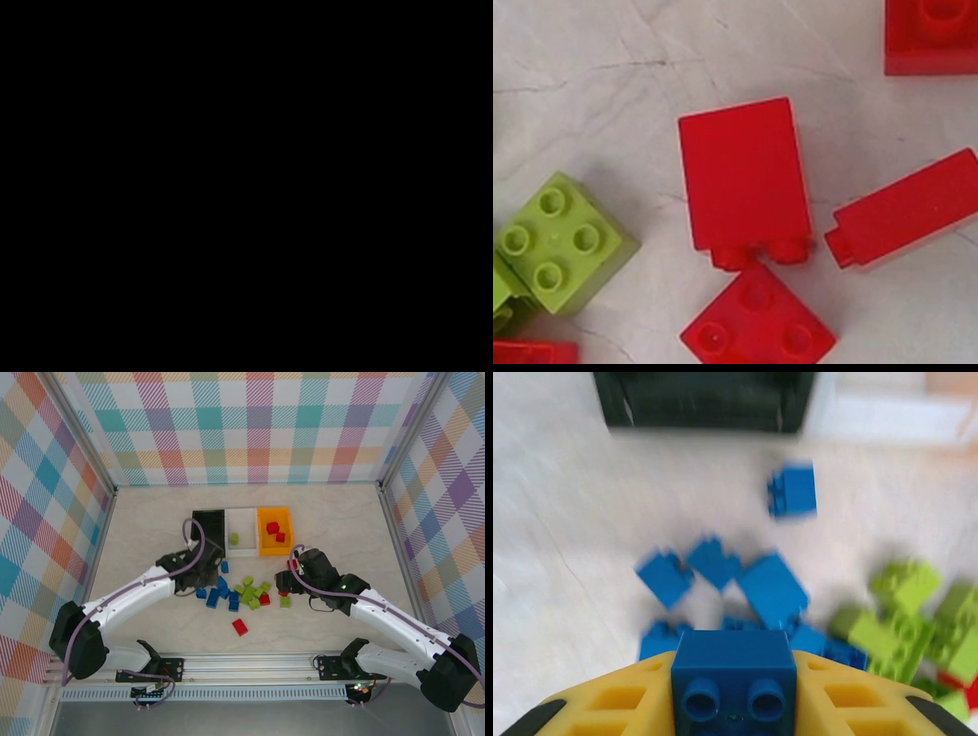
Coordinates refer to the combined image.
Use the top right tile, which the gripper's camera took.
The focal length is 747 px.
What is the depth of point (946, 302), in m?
0.210
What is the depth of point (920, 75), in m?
0.224
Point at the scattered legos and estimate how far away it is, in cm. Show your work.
Pixel: (549, 245)
Edge pixels: (523, 208), (599, 285)
Size in the image = √((599 - 523)² + (285 - 208)²) = 108 px
Real size ≈ 3.4 cm
Distance = focal length × real size / size in the image = 747 × 3.4 / 108 = 23.5 cm
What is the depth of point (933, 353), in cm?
20.8
